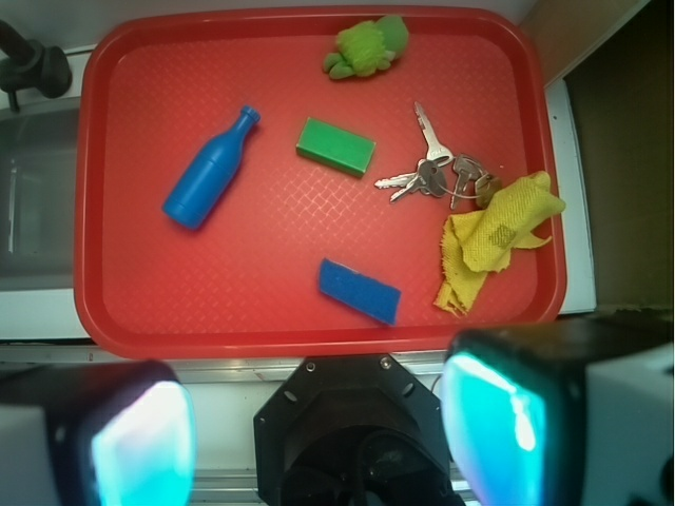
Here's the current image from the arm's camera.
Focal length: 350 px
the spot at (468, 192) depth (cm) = 30.2
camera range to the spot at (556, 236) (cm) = 28.6
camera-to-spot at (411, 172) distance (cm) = 30.3
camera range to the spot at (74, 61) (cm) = 31.0
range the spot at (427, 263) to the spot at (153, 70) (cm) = 30.3
